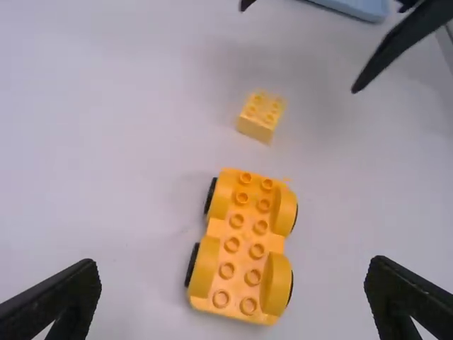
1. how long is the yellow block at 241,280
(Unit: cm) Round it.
9
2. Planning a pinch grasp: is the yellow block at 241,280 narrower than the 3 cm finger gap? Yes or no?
No
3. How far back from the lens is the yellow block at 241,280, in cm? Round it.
16
